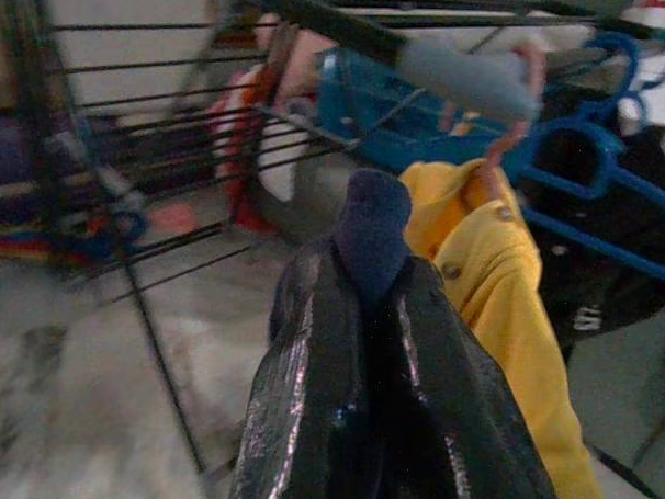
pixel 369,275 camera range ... 7.8 centimetres.
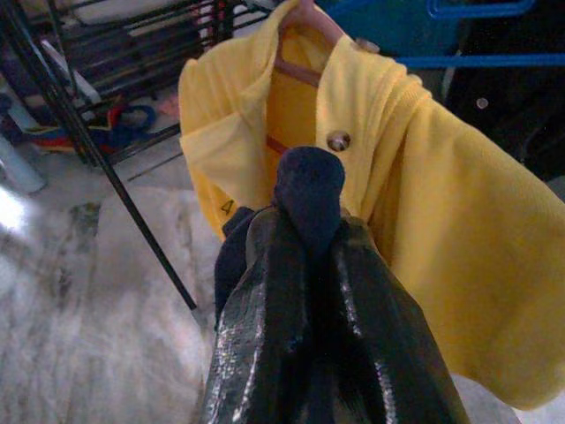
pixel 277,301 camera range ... 6.0 centimetres.
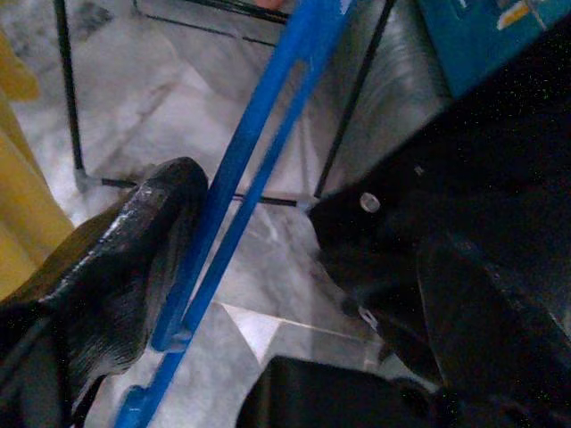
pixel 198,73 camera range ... 103.5 centimetres.
